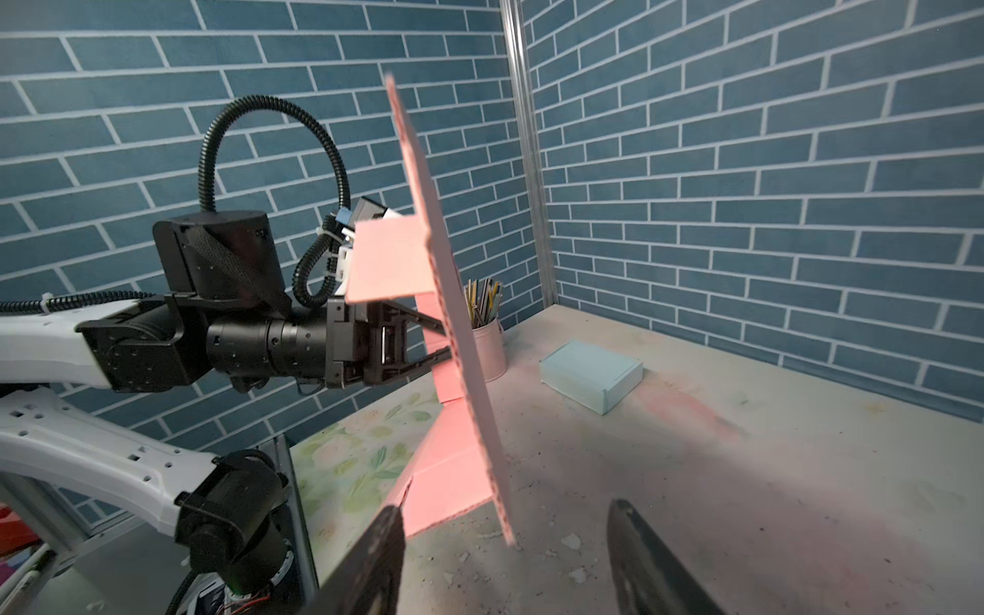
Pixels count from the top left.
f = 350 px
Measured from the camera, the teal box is 61 centimetres away.
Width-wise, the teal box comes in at 15 centimetres.
